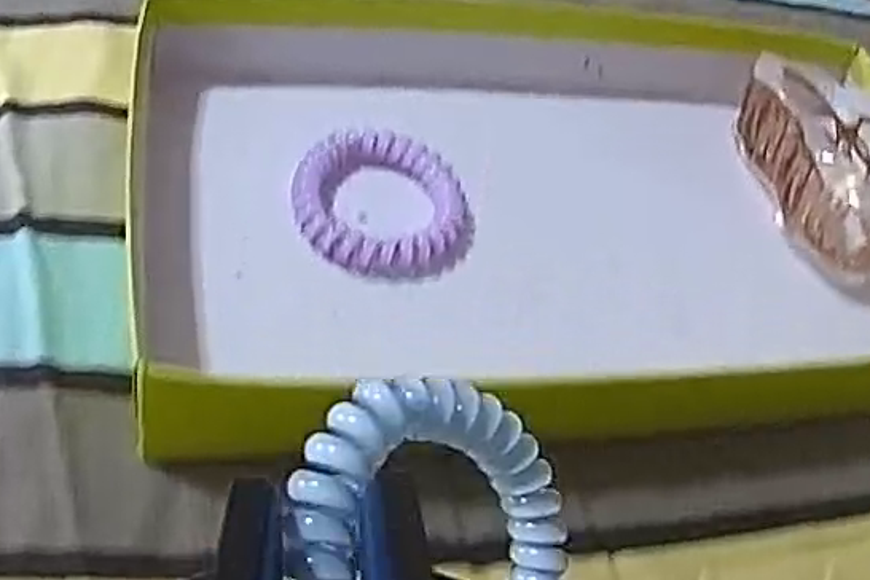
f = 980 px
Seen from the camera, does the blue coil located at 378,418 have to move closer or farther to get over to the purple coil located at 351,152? Farther.
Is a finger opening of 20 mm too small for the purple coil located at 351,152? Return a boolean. True
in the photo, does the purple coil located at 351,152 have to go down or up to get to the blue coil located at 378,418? Down.
